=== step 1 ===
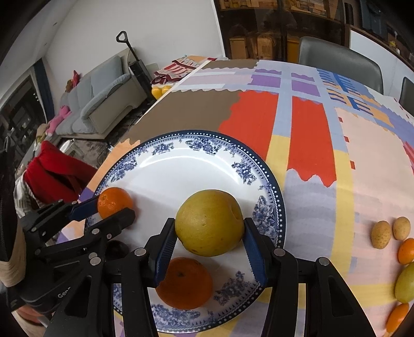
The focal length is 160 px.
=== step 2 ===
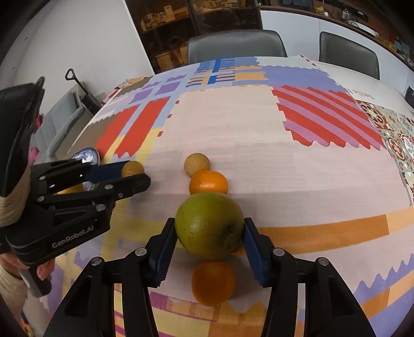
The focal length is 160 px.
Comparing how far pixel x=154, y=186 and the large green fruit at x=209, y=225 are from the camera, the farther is pixel x=154, y=186.
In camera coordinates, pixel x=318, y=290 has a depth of 0.044 m.
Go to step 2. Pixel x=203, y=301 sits 0.083 m from the camera.
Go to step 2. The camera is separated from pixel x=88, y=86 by 1.304 m.
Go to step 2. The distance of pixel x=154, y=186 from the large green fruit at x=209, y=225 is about 0.115 m.
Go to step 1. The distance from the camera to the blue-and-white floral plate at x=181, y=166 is 0.178 m.
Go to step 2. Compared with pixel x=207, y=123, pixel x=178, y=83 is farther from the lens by 0.134 m.
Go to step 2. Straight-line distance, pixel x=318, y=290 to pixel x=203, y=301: 0.072 m.
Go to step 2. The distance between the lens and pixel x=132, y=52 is 1.052 m.
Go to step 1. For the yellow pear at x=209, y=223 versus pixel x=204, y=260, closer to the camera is the yellow pear at x=209, y=223.
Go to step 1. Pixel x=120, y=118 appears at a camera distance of 1.567 m.
